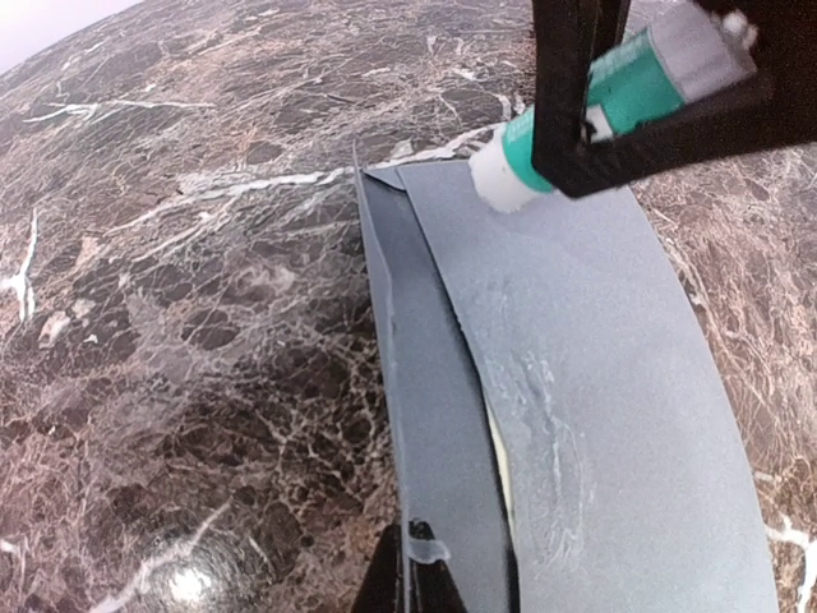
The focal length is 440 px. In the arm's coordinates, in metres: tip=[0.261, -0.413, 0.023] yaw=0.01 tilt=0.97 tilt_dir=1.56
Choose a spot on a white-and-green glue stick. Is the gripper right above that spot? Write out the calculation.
White-and-green glue stick: at (698, 70)
Spot straight below the gripper: (407, 541)
Gap right in the image ≈ 0.050 m
Gap up in the image ≈ 0.062 m
Image right, in the arm's axes = (cos(yaw), sin(yaw)) = (cos(0.01), sin(0.01)) = (1.000, 0.010)
Image up, in the arm's axes = (-sin(yaw), cos(yaw)) = (-0.010, 1.000)
Move = gap right · image right + gap up · image up = 0.050 · (1.000, 0.010) + 0.062 · (-0.010, 1.000) = (0.049, 0.062) m
New position = tip + move = (0.261, -0.413) + (0.049, 0.062) = (0.310, -0.351) m
Distance to move = √(0.049² + 0.062²) = 0.079 m
Lined up (within 0.02 m)? 0.079 ≥ 0.02, so no
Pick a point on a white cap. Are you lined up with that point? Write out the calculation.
White cap: at (498, 184)
Spot straight below the gripper: (407, 541)
Gap right in the image ≈ 0.026 m
Gap up in the image ≈ 0.087 m
Image right, in the arm's axes = (cos(yaw), sin(yaw)) = (cos(0.01), sin(0.01)) = (1.000, 0.010)
Image up, in the arm's axes = (-sin(yaw), cos(yaw)) = (-0.010, 1.000)
Move = gap right · image right + gap up · image up = 0.026 · (1.000, 0.010) + 0.087 · (-0.010, 1.000) = (0.025, 0.087) m
New position = tip + move = (0.261, -0.413) + (0.025, 0.087) = (0.286, -0.326) m
Distance to move = √(0.025² + 0.087²) = 0.091 m
Lined up (within 0.02 m)? 0.091 ≥ 0.02, so no
